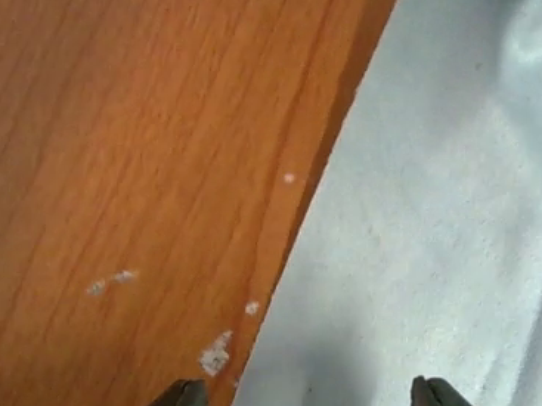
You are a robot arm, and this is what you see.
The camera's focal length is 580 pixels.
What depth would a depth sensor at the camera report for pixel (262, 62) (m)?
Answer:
0.121 metres
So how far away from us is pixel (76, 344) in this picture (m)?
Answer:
0.116 metres
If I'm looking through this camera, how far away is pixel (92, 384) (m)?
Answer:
0.115 metres
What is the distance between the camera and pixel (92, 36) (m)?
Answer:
0.124 metres
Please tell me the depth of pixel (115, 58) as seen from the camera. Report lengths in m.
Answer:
0.123 metres
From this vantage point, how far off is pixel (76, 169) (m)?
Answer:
0.121 metres
